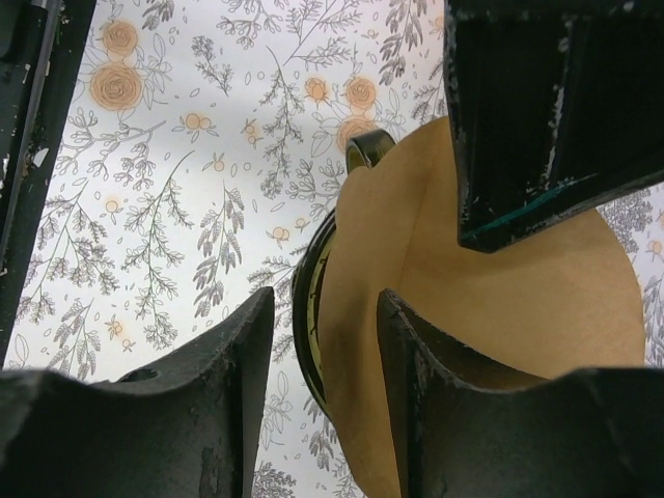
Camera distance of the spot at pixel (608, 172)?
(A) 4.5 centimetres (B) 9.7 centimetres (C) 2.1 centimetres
B
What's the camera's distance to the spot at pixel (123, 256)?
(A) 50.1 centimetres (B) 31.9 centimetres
B
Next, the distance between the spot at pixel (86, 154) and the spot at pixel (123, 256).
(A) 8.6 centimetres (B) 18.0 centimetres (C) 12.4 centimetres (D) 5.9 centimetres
A
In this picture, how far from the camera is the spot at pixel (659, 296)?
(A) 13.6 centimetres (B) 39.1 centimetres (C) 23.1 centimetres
B
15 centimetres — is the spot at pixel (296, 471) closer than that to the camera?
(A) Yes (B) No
B
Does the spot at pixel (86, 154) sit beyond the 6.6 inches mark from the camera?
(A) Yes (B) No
A
